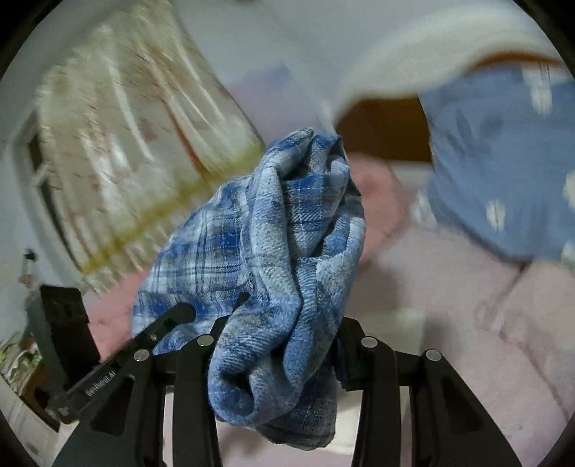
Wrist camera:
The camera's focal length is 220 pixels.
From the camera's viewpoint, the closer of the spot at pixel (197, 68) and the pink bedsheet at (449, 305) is the pink bedsheet at (449, 305).
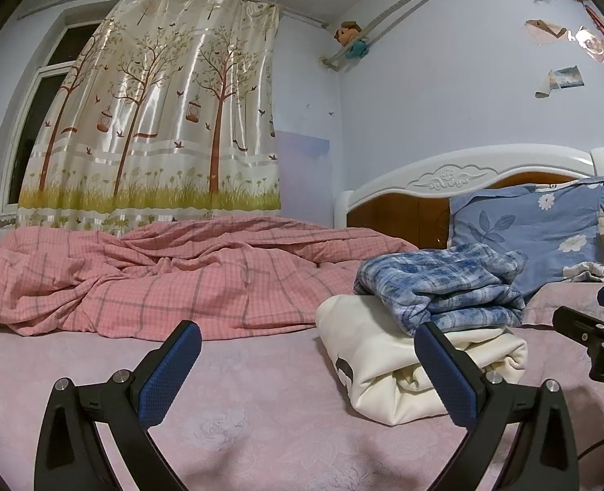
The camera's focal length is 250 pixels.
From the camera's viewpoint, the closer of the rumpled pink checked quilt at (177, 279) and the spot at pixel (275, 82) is the rumpled pink checked quilt at (177, 279).
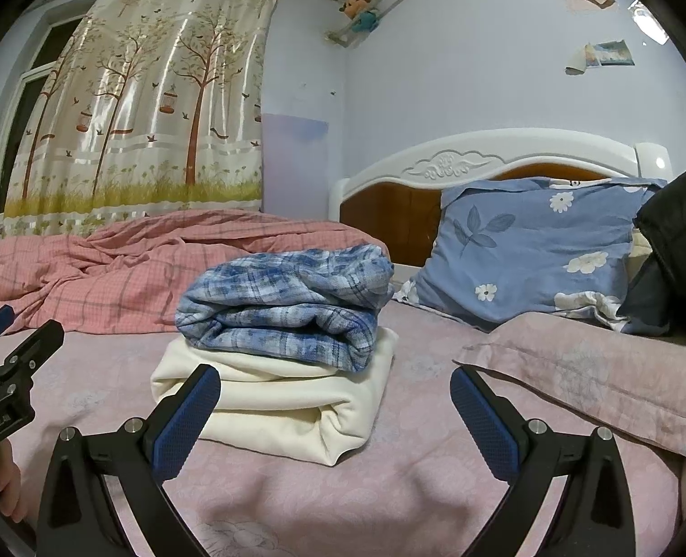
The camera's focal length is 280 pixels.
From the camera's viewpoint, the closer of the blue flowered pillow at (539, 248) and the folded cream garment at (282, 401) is the folded cream garment.
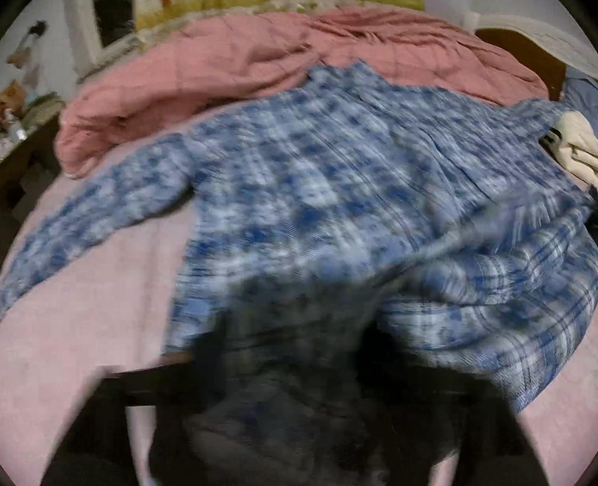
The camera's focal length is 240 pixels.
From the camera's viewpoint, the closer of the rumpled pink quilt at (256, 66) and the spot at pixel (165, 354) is the spot at pixel (165, 354).
